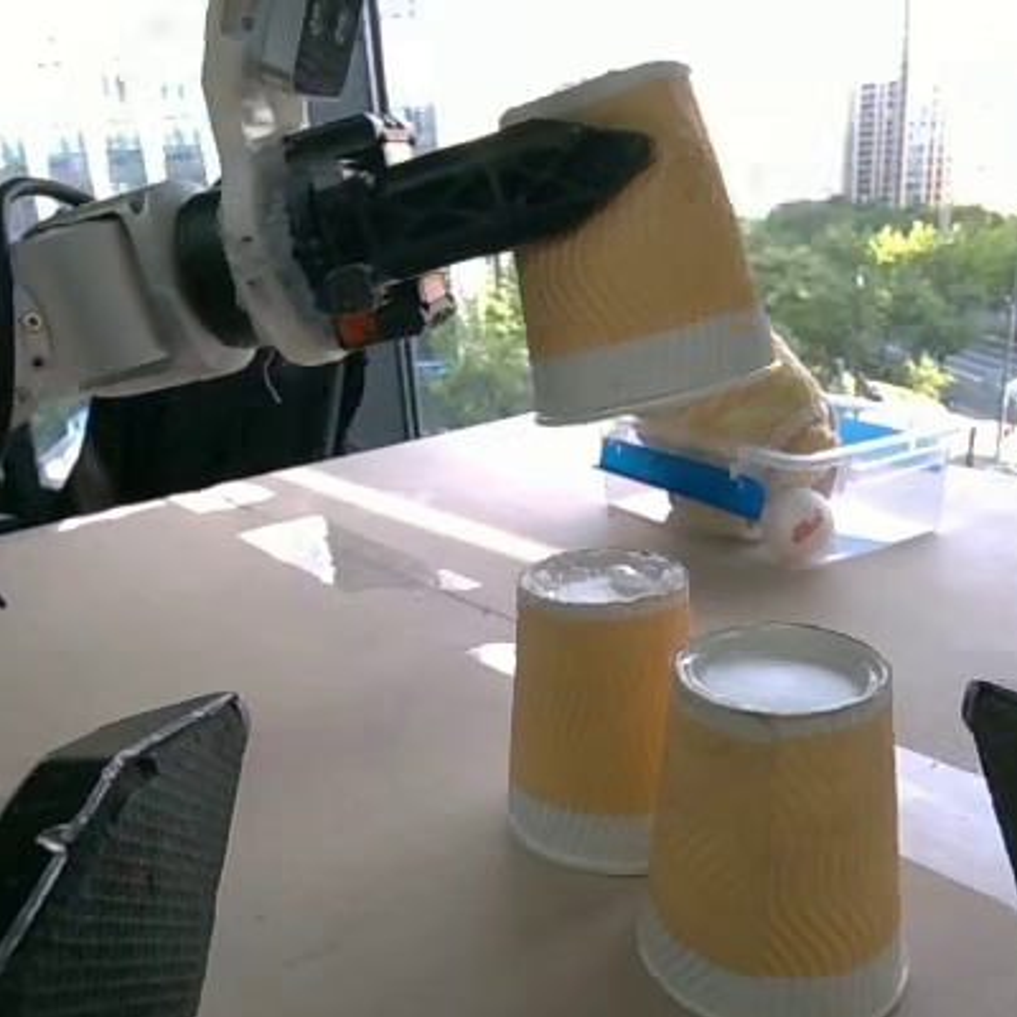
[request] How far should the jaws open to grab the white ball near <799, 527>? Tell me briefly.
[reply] I'd say 36mm.
